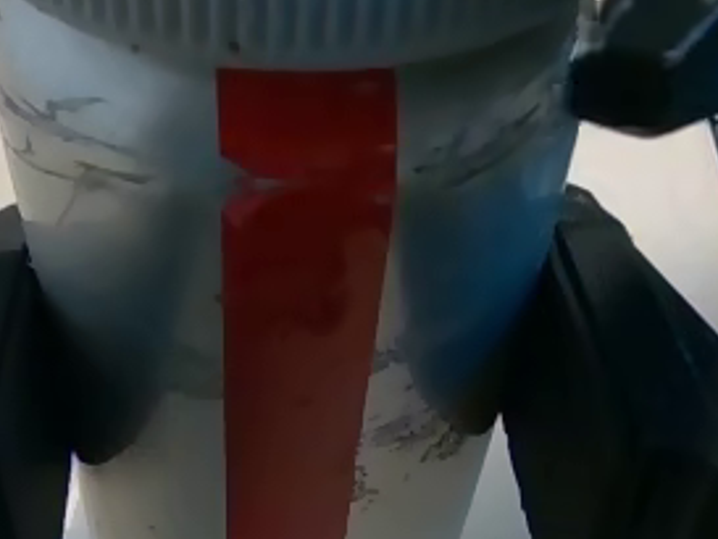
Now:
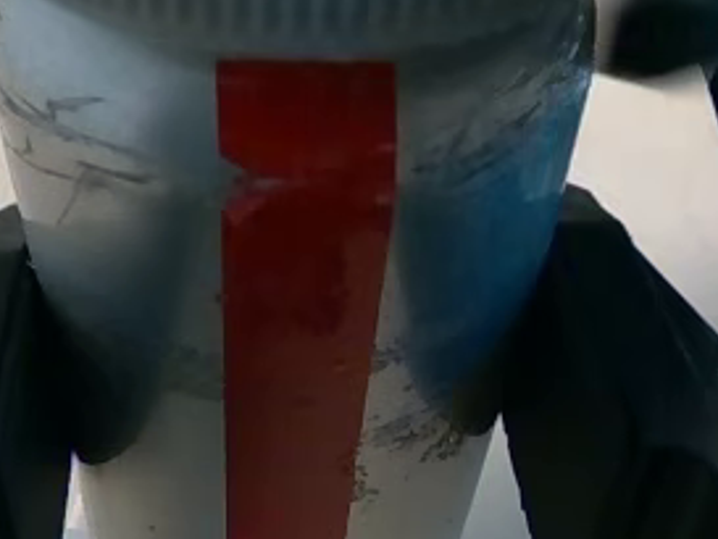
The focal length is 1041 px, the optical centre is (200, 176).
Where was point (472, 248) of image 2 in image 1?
on the gripper
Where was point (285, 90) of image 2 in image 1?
moved
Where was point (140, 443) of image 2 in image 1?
on the gripper
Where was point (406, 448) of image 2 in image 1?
on the gripper
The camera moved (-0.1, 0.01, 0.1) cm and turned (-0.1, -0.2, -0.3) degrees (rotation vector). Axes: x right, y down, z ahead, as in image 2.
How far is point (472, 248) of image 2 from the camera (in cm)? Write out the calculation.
Same point in image 1: it moves with the camera, so can't triangulate
Depth ≈ 8.2 cm
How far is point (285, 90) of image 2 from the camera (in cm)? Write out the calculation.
Same point in image 1: it moved, so can't triangulate
Depth ≈ 6.9 cm
